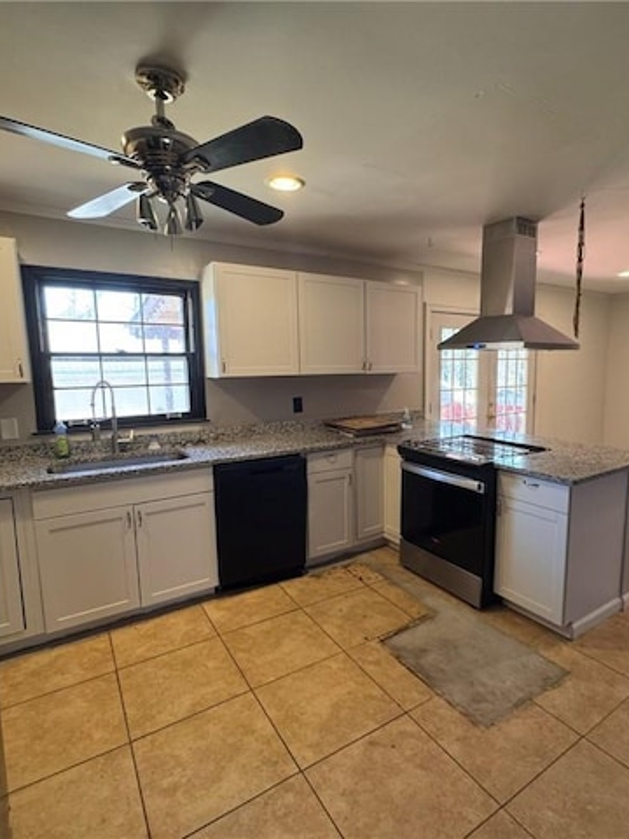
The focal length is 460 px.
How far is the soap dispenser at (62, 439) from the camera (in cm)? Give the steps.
Opposite edges: (59, 420), (62, 459)
Real size ≈ 22.8 cm
Size in pixels = √((62 − 59)² + (459 − 420)²) = 39 px
Distance = focal length × real size ÷ size in pixels = 460 × 22.8 ÷ 39 = 268.9 cm
